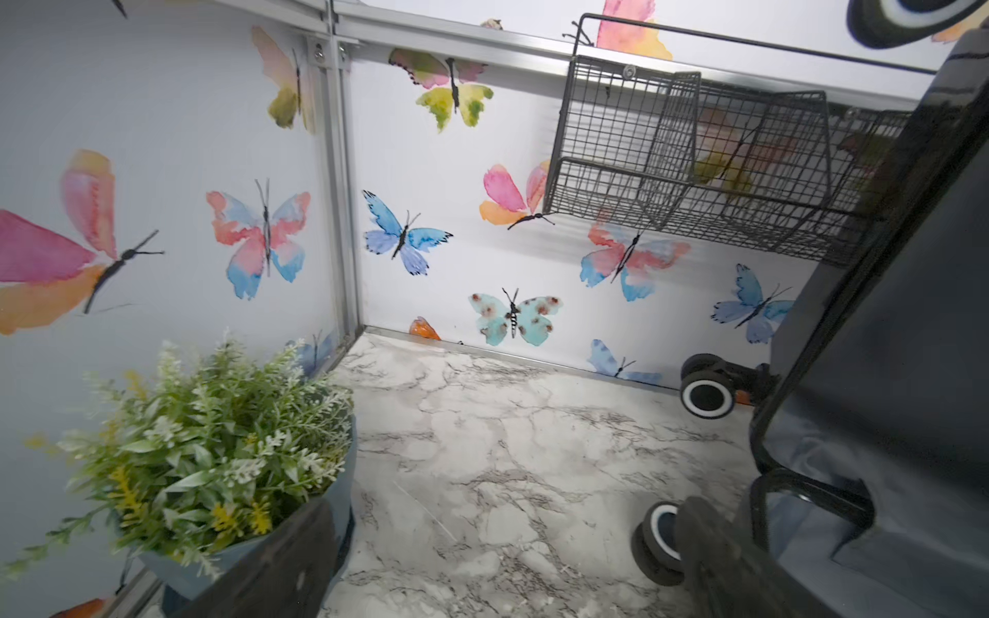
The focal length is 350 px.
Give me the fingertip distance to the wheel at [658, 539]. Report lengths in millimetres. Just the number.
289
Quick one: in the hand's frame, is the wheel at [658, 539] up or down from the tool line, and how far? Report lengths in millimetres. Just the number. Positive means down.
218
